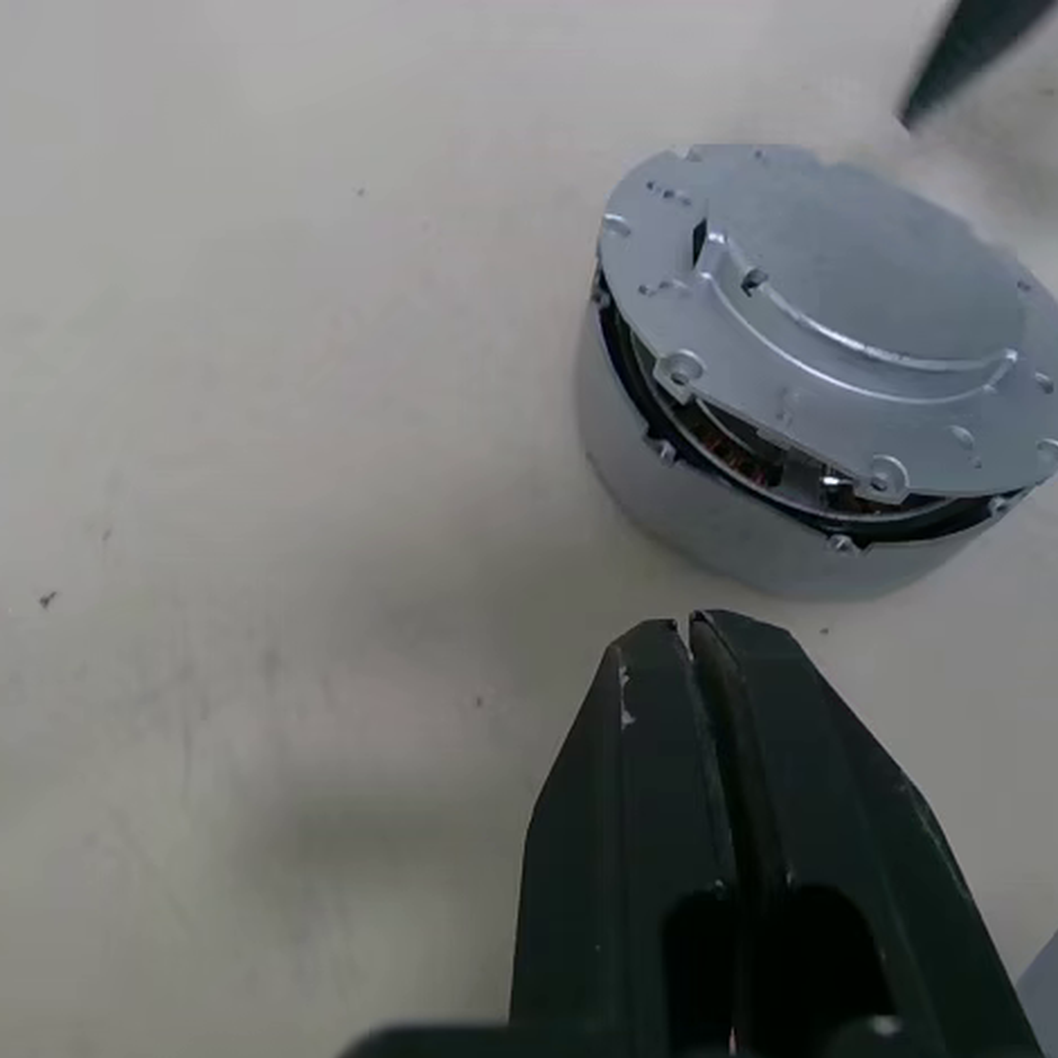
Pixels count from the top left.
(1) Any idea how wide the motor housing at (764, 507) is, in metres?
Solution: That'd be about 0.077 metres.
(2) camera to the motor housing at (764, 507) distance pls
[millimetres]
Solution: 143 millimetres or so.
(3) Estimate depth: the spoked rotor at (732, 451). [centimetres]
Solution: That's 14.1 centimetres.
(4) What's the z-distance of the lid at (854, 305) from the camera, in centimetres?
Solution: Its depth is about 13.7 centimetres.
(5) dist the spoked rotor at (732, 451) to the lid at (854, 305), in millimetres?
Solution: It's about 29 millimetres.
